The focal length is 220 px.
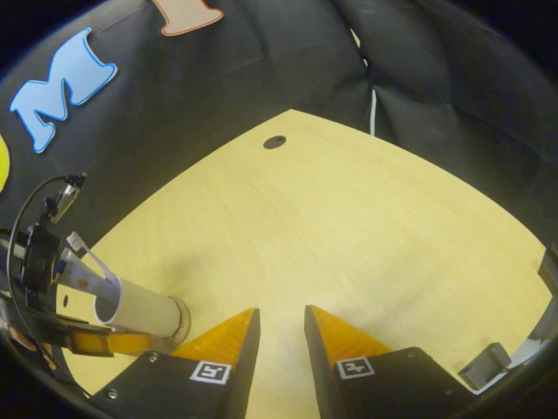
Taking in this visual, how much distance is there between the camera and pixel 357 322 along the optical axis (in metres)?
0.20

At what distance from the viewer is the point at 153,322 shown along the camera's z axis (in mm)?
207

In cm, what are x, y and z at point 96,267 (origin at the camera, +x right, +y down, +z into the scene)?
(-51.4, 16.7, 43.5)

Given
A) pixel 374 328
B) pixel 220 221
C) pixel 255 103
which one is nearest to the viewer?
pixel 374 328

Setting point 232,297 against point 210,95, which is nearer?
point 232,297

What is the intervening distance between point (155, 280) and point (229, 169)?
0.31m

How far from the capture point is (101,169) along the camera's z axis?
0.43 m

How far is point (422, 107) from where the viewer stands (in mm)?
407

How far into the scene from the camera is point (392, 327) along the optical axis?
0.590 ft

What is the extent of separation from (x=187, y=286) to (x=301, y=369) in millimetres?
222

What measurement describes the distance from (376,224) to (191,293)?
0.29 metres

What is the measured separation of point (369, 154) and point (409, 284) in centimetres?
26.4

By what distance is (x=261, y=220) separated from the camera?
34.6 cm

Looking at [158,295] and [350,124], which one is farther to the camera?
[350,124]

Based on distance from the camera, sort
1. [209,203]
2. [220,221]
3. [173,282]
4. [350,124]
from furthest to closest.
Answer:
[350,124]
[209,203]
[220,221]
[173,282]

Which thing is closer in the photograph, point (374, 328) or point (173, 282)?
point (374, 328)

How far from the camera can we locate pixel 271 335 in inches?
8.72

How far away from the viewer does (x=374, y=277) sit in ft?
0.75

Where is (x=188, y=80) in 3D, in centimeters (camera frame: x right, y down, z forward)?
(-20.4, -35.3, 40.1)

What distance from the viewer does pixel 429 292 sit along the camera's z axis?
0.620 ft

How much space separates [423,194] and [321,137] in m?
0.26

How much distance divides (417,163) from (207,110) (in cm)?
48.1

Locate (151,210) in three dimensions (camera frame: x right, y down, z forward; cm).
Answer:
(-32.6, -0.6, 49.9)
